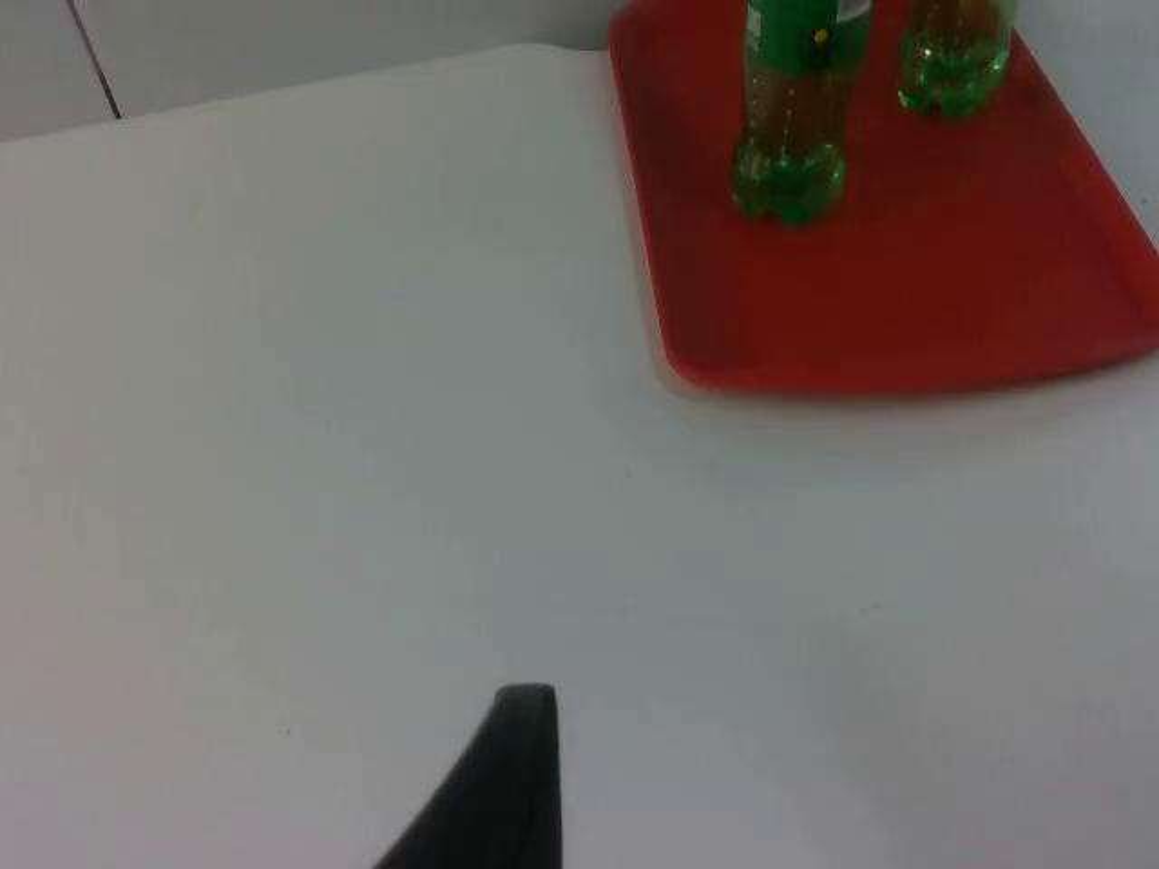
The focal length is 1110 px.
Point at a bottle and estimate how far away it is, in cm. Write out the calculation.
Pixel: (803, 44)
Endpoints: (744, 104), (847, 114)
Size in pixels = √((847 - 744)² + (114 - 104)²) = 103 px
Actual size ≈ 5.2 cm
Depth = focal length × actual size / size in pixels = 1110 × 5.2 / 103 = 56.0 cm
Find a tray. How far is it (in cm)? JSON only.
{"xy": [980, 257], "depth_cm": 58.9}
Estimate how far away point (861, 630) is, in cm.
45.1
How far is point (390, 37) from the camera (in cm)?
71.9
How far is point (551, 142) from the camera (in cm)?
67.6
